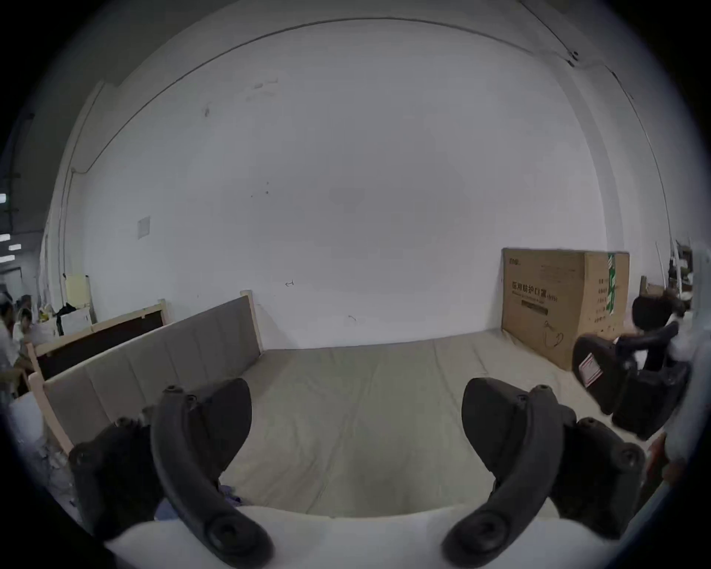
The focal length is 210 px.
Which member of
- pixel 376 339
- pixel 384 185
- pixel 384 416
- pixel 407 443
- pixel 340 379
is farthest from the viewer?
pixel 376 339

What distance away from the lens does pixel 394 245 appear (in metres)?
1.083

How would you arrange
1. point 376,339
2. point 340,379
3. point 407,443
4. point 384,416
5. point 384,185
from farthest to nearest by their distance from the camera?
point 376,339 → point 384,185 → point 340,379 → point 384,416 → point 407,443

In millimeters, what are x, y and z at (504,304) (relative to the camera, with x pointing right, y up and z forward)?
(901, -115, 1068)

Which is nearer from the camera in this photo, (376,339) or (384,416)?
(384,416)

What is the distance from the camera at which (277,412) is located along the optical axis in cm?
62.5

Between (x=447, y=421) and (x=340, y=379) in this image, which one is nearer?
(x=447, y=421)

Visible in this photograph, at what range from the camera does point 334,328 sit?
116.8 centimetres

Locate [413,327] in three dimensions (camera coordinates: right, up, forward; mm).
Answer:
(321, -236, 1141)

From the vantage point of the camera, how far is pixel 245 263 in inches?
44.85

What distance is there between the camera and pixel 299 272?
1.134 m

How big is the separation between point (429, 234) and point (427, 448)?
967 millimetres

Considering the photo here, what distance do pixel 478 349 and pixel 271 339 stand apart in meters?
1.166

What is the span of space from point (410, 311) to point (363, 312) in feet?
0.852

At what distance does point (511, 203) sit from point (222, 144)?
6.197ft

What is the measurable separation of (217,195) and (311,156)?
654 millimetres

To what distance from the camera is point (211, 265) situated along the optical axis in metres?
1.148

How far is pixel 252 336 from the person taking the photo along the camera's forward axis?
3.571 feet

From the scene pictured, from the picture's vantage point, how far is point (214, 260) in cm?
114.3

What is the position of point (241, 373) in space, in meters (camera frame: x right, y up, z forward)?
(-0.577, -0.446, 0.906)

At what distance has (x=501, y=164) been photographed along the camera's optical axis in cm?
94.1

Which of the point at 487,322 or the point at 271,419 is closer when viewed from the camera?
the point at 271,419

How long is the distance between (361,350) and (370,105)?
4.688 ft
